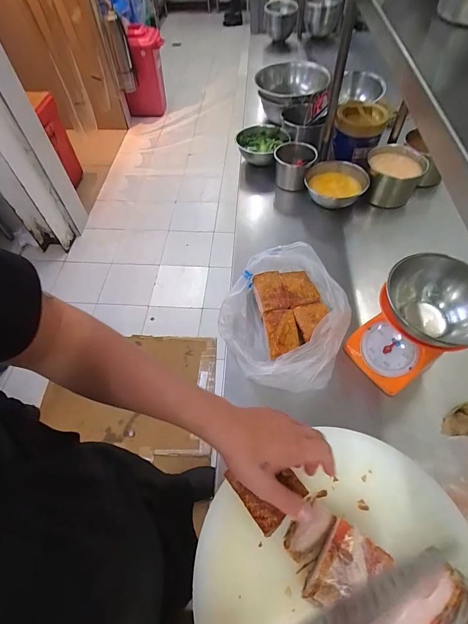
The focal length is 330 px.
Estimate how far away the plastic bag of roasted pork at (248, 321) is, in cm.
68.2
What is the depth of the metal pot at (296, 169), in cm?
96.3
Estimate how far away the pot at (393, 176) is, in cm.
93.1
